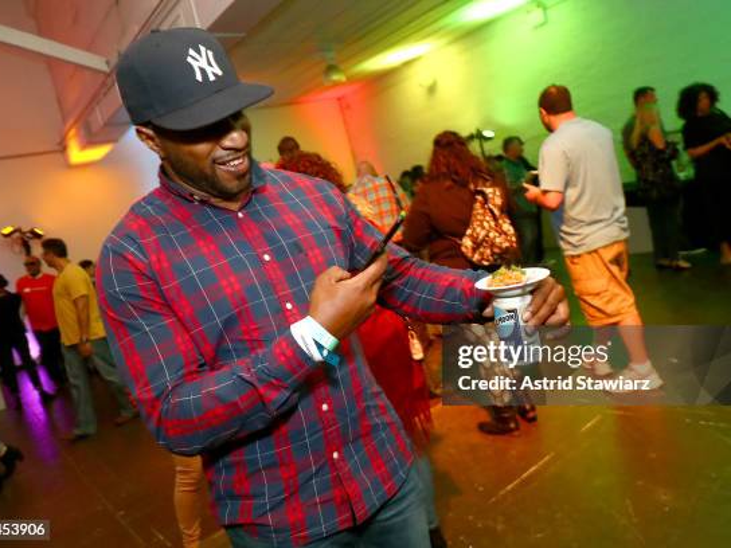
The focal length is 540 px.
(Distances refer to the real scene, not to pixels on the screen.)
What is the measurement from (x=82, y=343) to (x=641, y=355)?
475 centimetres

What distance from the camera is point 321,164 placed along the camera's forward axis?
9.62ft

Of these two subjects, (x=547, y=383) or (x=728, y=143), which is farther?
(x=728, y=143)

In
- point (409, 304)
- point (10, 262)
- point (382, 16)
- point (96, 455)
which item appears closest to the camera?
point (409, 304)

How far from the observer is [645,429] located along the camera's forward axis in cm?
308

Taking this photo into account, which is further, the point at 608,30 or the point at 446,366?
the point at 608,30

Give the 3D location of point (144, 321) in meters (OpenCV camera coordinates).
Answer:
(-0.45, 0.10, 1.08)

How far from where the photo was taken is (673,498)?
2.49m

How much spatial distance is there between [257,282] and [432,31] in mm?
8373

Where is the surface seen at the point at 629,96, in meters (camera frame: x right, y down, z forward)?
(3.68, -2.48, 7.44)

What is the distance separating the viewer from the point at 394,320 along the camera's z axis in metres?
2.46

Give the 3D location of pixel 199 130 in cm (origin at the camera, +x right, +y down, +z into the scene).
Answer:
(-35, -30, 112)

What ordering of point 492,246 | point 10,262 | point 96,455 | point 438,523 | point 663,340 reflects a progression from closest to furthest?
point 438,523 → point 492,246 → point 663,340 → point 96,455 → point 10,262

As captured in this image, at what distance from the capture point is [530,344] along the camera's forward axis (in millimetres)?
1230

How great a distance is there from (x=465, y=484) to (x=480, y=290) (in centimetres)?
203

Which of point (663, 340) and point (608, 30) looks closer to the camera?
point (663, 340)

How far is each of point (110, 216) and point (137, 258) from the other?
10.9 meters

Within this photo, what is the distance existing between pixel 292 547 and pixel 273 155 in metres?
10.7

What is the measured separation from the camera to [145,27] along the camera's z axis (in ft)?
16.9

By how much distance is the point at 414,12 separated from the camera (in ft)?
24.0

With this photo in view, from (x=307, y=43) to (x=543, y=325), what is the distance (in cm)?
730

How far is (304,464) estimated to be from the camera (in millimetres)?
1215

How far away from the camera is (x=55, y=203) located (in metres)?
10.3
